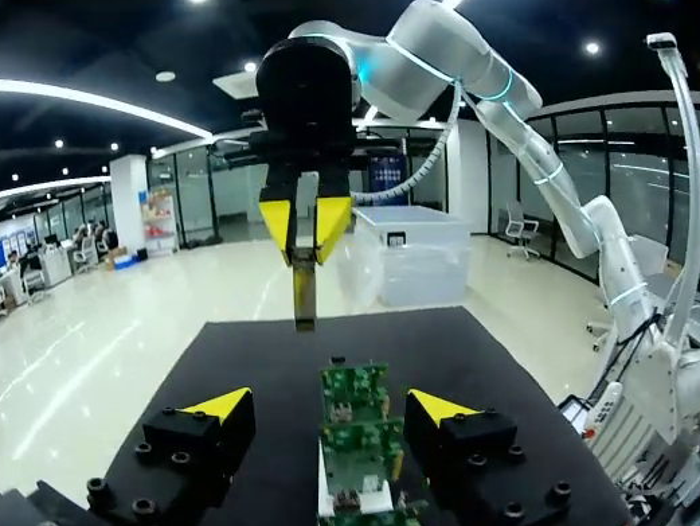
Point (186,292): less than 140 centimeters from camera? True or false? False.
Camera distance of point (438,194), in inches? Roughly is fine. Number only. 209
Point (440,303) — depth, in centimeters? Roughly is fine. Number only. 246
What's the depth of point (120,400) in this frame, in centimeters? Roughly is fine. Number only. 123
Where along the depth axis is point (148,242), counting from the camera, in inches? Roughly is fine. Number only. 191
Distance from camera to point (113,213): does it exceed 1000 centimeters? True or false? False.
